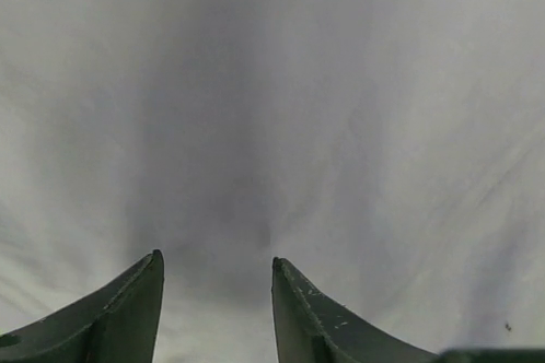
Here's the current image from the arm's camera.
Is the cloth at [362, 116] beyond where the jaws end up after a 20 mm advance along their pointing direction? Write 1 for yes and 0 for no.

1

Left of the end effector or right of it, where's the cloth at [362, 116]?

right

